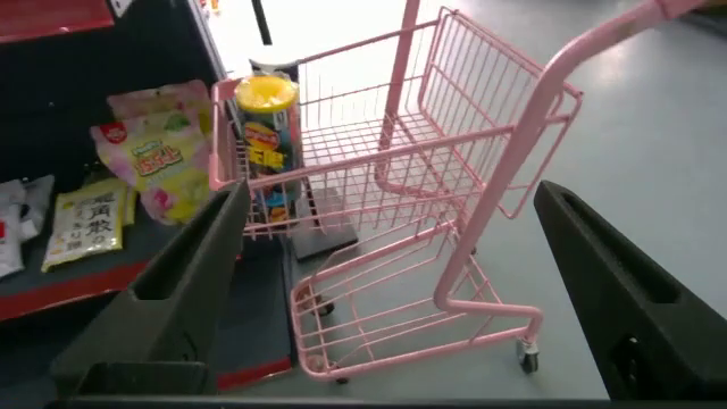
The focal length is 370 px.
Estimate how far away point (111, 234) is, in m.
0.677
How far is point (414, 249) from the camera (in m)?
1.226
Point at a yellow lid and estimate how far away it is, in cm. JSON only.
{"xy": [266, 92], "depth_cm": 41.2}
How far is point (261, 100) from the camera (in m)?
0.407
